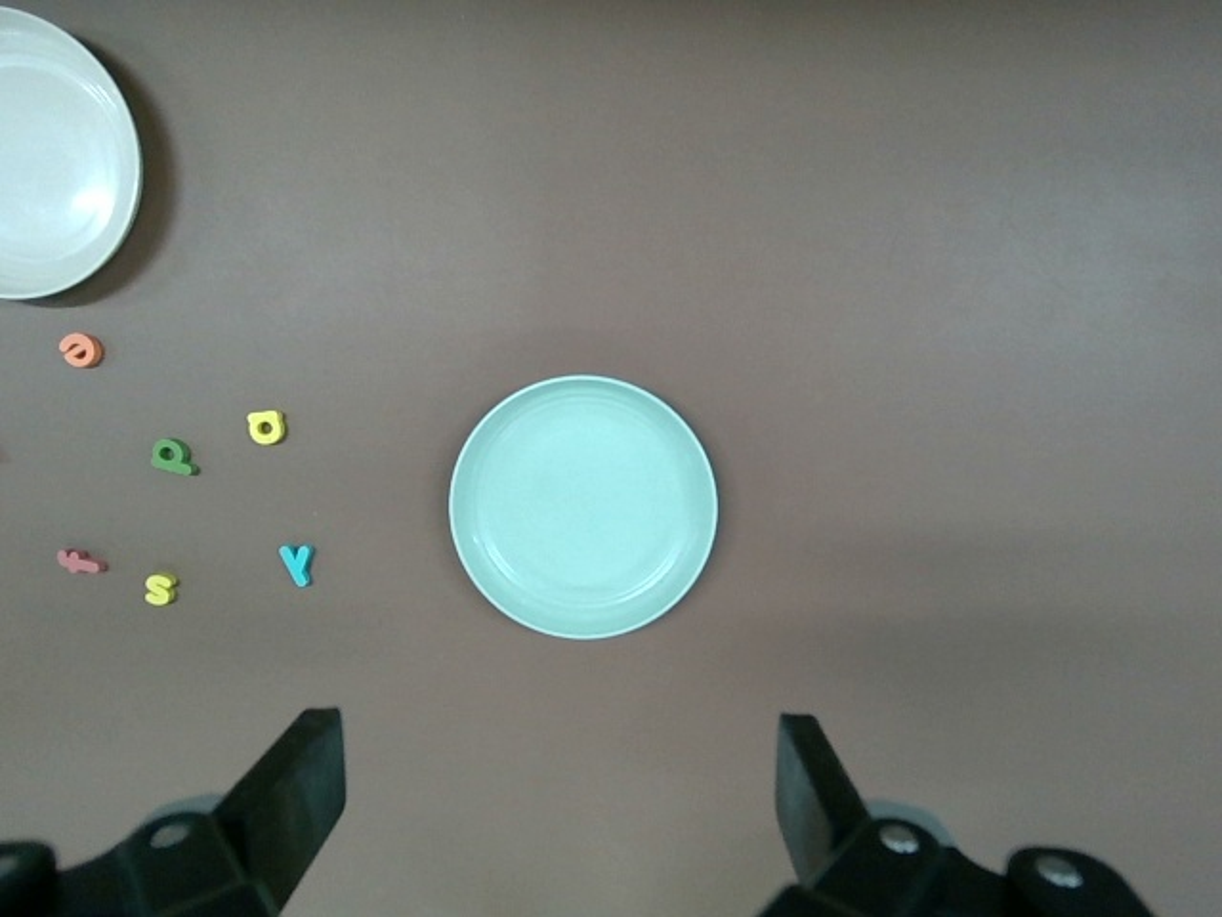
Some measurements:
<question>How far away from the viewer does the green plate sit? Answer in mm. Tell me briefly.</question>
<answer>Somewhere near 568 mm.</answer>
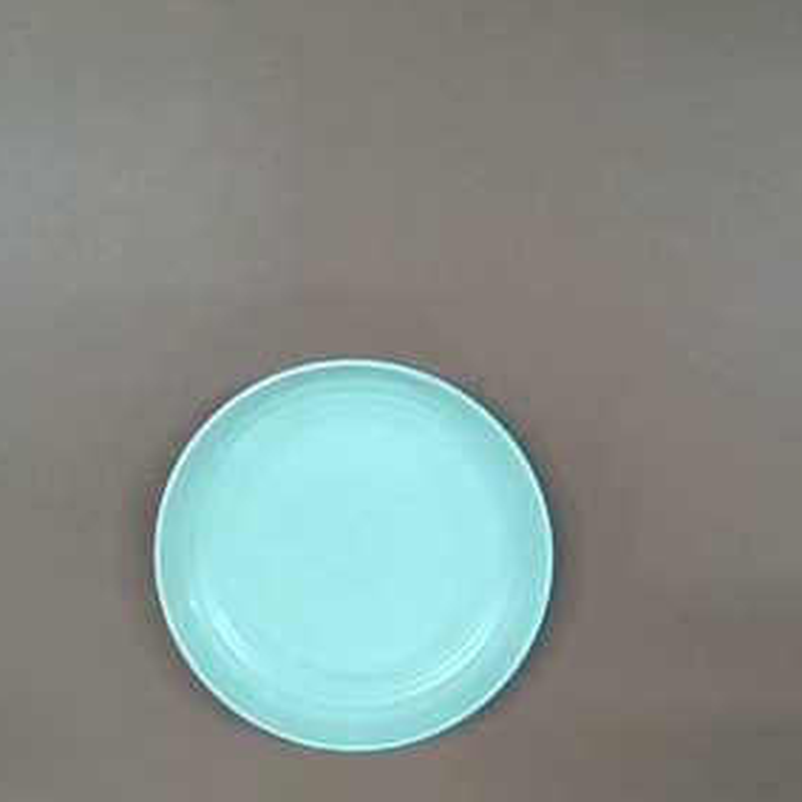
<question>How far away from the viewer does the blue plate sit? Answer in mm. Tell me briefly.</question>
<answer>Somewhere near 567 mm.</answer>
